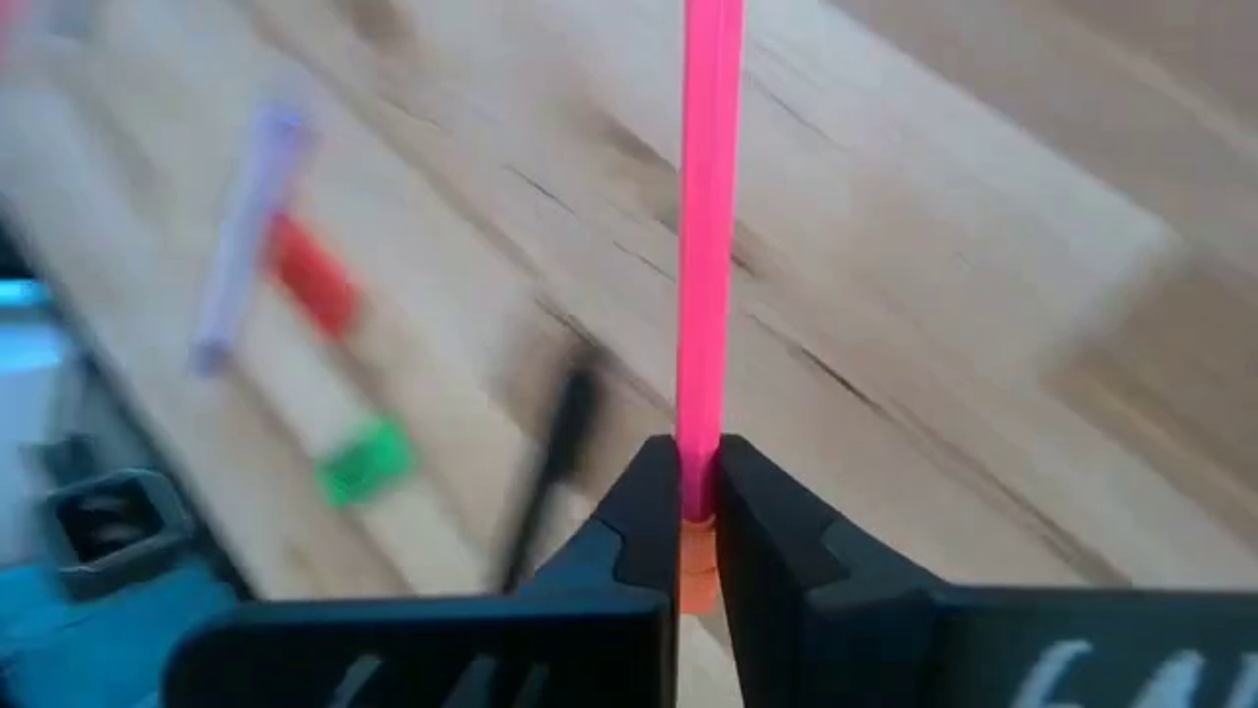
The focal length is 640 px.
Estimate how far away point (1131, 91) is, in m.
0.105
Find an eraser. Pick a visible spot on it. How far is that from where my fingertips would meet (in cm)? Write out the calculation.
Where the fingertips would meet: at (703, 464), depth ≈ 10.9 cm
Eraser: at (374, 461), depth ≈ 22.1 cm
Ahead = object depth - fingertip depth = 22.1 - 10.9 = 11.2 cm
Right of the fingertips ≈ -10.4 cm
Down from the fingertips ≈ 1.8 cm
Distance = √(ahead² + right² + down²) = √(11.2² + (-10.4)² + 1.8²) = 15.4 cm
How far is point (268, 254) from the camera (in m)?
0.239
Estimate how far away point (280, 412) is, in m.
0.252
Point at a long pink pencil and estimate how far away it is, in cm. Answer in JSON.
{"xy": [700, 413], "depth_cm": 9.4}
